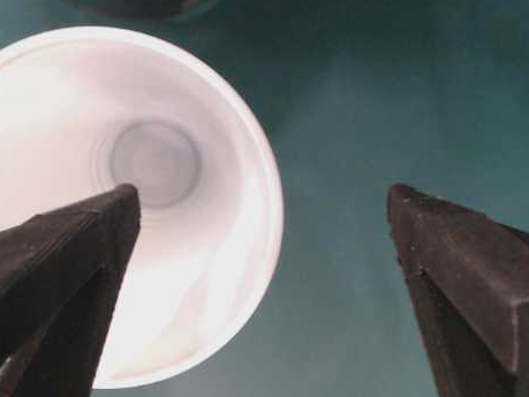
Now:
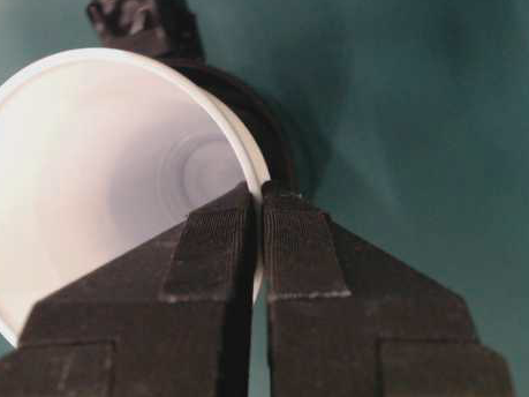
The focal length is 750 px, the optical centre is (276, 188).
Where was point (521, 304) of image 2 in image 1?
[495, 100]
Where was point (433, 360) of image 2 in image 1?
on the gripper
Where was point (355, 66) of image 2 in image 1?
out of view
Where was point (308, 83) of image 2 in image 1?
out of view
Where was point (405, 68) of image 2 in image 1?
out of view
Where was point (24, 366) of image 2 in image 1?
on the gripper
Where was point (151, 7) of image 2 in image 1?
out of view
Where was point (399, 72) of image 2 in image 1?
out of view
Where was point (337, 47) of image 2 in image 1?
out of view
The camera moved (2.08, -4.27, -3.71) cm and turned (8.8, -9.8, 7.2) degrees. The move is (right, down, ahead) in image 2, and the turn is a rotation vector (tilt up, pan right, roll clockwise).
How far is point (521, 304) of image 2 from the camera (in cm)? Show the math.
In image 1: (495, 100)
Lens distortion: small
With the camera's turn undone = (495, 100) rotated by (-8.8, 9.8, -7.2) degrees = (634, 177)
Disparity in y = 177 - 304 = -127 px
Pixels from centre = 177 - 188 = -11 px
Depth = (focal length · move down - pixels from centre · move ahead) / disparity = (750 · (-4.27) - (-11) · (-3.71)) / (-127) = (-3202.5 - 40.81) / (-127) = -3243.31 / (-127) = 25.5 cm
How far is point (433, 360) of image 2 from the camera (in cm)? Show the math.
In image 1: it moves with the camera, so can't triangulate
Estimated depth ≈ 7.9 cm
